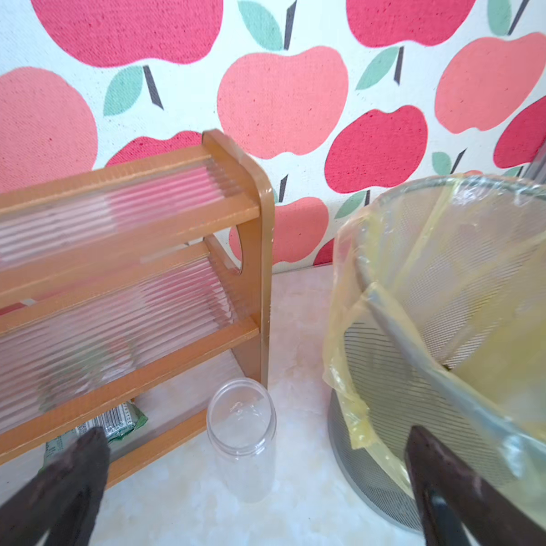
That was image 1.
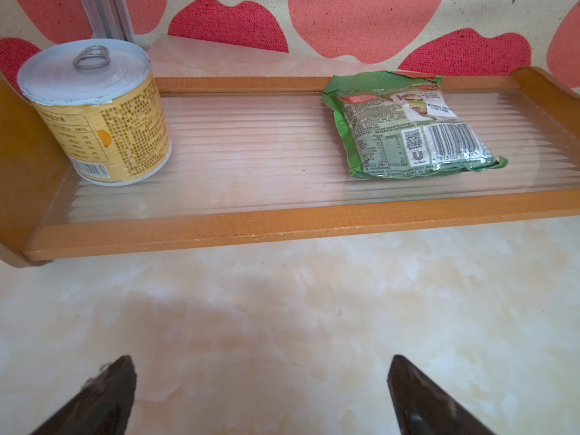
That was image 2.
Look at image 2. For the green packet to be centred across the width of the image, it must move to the left.
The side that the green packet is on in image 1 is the left.
